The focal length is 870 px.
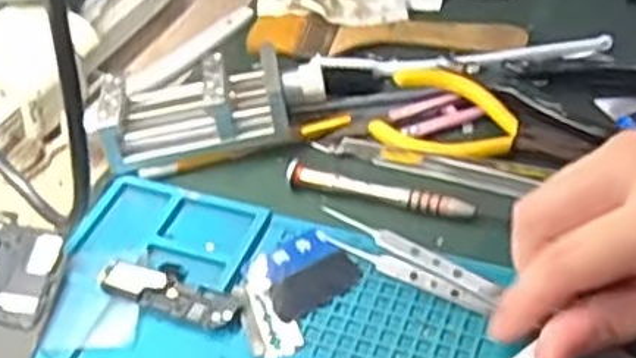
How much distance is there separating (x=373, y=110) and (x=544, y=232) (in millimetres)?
161

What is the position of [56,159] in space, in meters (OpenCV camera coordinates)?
(-0.146, -0.011, 0.482)

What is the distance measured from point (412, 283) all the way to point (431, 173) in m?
0.071

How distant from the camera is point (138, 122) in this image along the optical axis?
1.518 feet

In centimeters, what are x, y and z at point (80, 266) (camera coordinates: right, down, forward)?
(-11.2, 4.1, 41.2)

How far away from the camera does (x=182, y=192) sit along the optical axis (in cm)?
44.1

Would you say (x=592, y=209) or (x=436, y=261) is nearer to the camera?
(x=592, y=209)

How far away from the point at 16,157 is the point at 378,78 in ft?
0.674

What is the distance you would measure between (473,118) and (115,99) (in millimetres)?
189

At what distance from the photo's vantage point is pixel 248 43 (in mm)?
533

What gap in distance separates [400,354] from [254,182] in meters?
0.128

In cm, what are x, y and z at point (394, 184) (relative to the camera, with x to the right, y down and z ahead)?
(3.8, 0.2, 43.2)

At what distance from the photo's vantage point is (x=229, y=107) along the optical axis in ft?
1.523

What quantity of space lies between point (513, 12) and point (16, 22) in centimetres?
30.1

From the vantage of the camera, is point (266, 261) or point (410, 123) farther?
point (410, 123)

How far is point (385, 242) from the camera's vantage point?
382 millimetres

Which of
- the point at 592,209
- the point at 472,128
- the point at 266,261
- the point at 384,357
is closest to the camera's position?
the point at 592,209

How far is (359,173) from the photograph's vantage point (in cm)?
43.8

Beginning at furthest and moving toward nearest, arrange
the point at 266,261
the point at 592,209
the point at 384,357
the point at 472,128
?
1. the point at 472,128
2. the point at 266,261
3. the point at 384,357
4. the point at 592,209

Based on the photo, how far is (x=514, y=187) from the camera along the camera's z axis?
42.3cm

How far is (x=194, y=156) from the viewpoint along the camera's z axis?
0.456 metres

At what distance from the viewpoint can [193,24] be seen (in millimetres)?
581

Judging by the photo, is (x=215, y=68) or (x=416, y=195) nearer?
(x=416, y=195)
